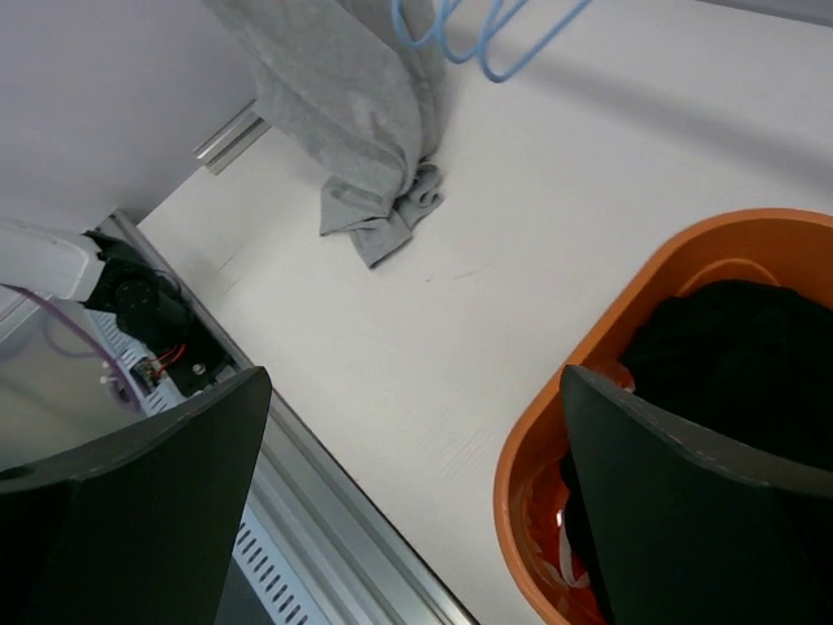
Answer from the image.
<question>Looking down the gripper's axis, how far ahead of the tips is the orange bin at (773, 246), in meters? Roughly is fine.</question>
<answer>0.15 meters</answer>
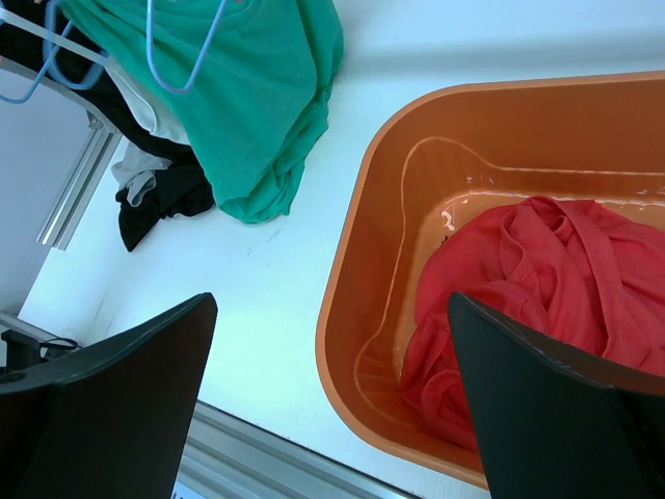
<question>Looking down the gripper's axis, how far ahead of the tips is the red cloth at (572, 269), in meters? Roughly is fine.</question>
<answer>0.09 meters</answer>
